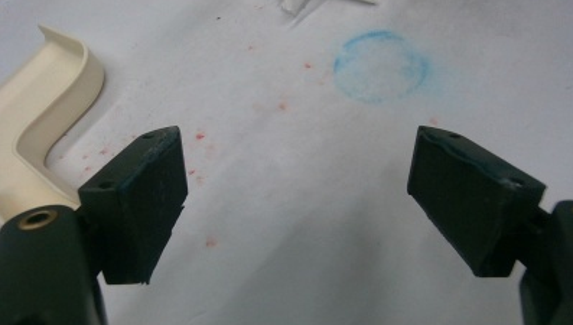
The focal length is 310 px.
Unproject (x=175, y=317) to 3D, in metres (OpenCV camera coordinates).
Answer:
(-0.043, 0.059, 0.117)

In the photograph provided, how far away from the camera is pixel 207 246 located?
12.9 cm

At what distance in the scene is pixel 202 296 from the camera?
119mm

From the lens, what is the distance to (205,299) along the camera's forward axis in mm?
118

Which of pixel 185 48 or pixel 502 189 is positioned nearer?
pixel 502 189

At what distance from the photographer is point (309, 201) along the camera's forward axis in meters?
0.13

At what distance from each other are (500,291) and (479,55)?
0.10 m

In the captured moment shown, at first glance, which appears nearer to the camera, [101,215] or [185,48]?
[101,215]

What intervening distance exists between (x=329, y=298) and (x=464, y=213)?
5.5 cm

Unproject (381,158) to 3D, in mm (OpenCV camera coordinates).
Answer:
(40, -2, 133)

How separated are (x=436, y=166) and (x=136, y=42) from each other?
0.22 m

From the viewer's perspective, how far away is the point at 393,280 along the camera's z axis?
108mm

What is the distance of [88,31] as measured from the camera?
9.55 inches

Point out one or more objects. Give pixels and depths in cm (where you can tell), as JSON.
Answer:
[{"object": "blue ring", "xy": [381, 57]}, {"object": "dustpan", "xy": [25, 107], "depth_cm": 20.7}]

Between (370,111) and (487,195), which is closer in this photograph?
(487,195)

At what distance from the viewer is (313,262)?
0.384ft

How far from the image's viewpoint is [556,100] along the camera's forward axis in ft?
0.42

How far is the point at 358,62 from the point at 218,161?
0.09 metres
